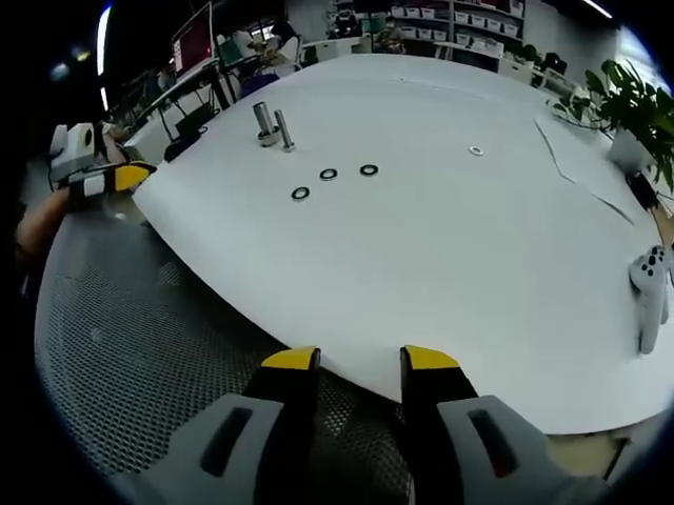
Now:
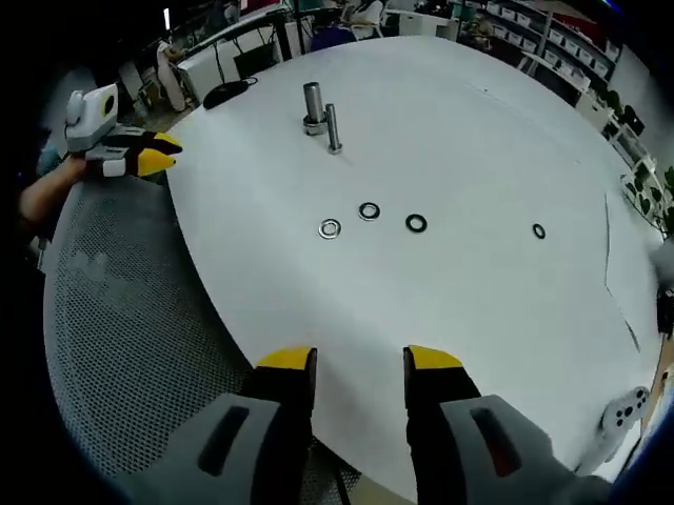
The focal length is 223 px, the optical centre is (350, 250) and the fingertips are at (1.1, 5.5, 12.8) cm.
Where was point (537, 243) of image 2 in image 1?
[479, 160]
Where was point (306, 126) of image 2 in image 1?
[262, 140]
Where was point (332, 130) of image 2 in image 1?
[284, 131]
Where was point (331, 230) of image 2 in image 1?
[301, 194]
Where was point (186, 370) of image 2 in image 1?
[185, 363]
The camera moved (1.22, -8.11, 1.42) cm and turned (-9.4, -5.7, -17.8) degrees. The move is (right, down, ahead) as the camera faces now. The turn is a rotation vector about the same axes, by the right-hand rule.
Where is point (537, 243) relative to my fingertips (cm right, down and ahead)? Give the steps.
In image 1: (479, 160)
Lens distortion: too large to triangulate
Estimated depth ≈ 17.5 cm
Right of the camera ≈ 20.0 cm
Down from the camera ≈ -0.7 cm
Offset = (right, down, depth) − fingertips = (20.0, -0.7, 17.5) − (1.1, 5.5, 12.8) = (18.9, -6.2, 4.7) cm
Is that point where the fingertips would close? no
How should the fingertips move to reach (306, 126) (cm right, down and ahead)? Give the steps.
In image 1: (262, 140)
Lens distortion: too large to triangulate
Estimated depth ≈ 24.0 cm
Right of the camera ≈ -5.4 cm
Down from the camera ≈ -15.2 cm
Offset = (right, down, depth) − fingertips = (-5.4, -15.2, 24.0) − (1.1, 5.5, 12.8) = (-6.5, -20.7, 11.2) cm
Is that point where the fingertips would close? no
